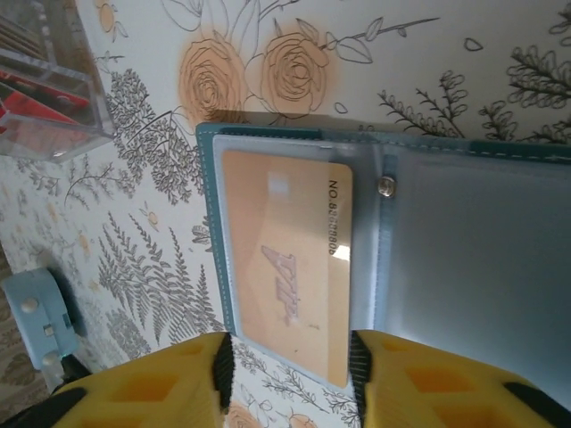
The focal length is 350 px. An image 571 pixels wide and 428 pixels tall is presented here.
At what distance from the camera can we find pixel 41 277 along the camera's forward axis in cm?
34.1

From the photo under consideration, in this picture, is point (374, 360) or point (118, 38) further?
point (118, 38)

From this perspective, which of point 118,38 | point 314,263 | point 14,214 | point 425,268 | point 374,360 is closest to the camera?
point 374,360

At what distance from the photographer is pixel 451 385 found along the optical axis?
68mm

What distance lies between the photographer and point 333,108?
107 millimetres

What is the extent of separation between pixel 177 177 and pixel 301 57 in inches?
3.54

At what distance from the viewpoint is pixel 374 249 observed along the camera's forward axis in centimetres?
10.3

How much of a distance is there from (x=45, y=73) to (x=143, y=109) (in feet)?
0.182

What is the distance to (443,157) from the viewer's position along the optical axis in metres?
0.084

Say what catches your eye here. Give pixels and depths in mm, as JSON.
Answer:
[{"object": "tan-orange credit card", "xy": [285, 268], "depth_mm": 127}]

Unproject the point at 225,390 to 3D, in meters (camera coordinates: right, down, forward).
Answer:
(-0.015, 0.042, 0.083)

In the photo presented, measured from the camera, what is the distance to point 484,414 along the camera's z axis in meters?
0.057

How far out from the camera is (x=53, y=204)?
30.3 cm

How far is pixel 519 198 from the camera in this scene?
0.075m

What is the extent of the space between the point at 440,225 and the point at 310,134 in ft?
0.153

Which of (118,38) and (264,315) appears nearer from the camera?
(264,315)

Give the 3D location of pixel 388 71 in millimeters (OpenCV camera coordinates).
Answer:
(27, -38, 93)

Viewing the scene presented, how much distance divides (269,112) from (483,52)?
67 mm
